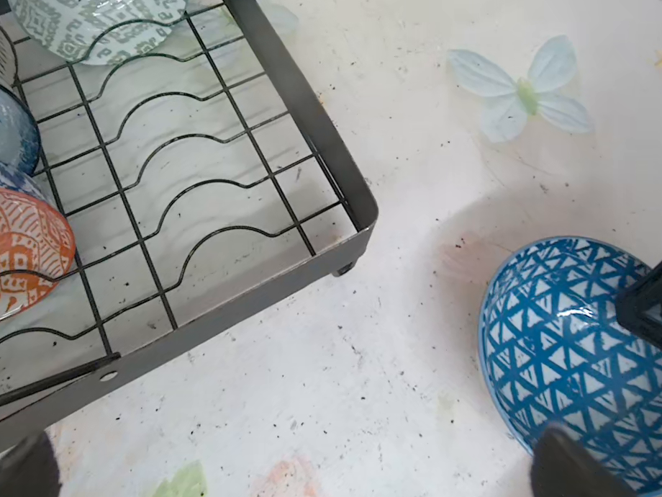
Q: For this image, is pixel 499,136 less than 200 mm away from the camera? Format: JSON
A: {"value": false}
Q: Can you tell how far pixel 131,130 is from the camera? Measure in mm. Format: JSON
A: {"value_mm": 313}
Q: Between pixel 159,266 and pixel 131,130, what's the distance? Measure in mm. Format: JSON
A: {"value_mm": 93}
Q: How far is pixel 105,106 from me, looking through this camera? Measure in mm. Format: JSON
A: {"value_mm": 316}
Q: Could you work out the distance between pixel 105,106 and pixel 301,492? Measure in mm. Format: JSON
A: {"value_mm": 258}
